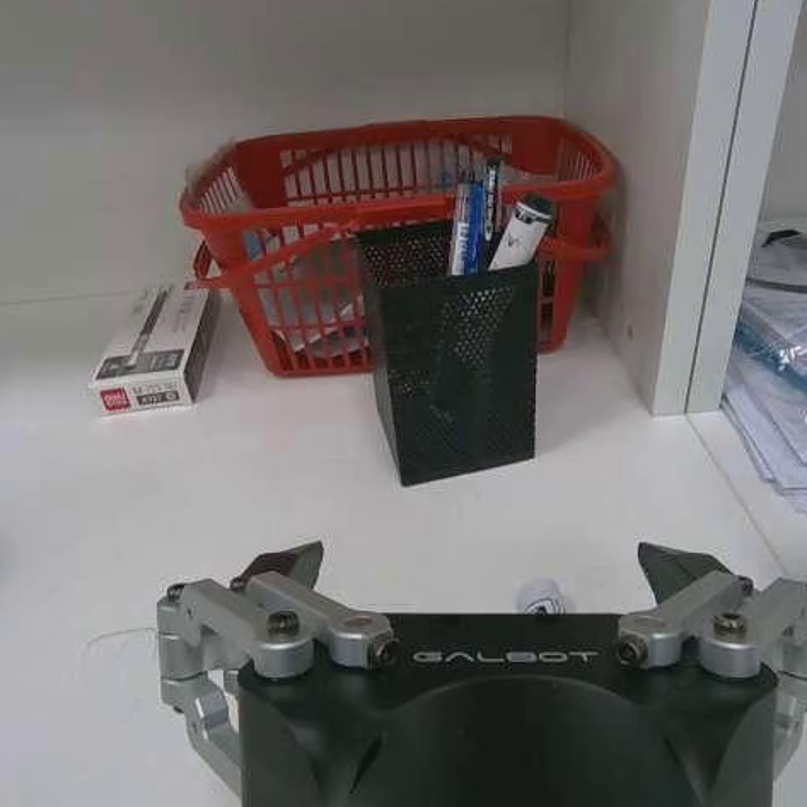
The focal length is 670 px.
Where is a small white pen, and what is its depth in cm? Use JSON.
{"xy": [541, 596], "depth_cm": 26.6}
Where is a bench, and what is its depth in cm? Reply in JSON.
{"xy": [116, 551], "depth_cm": 31.3}
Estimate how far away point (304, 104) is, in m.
0.49
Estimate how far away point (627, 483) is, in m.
0.33
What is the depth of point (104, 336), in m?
0.49
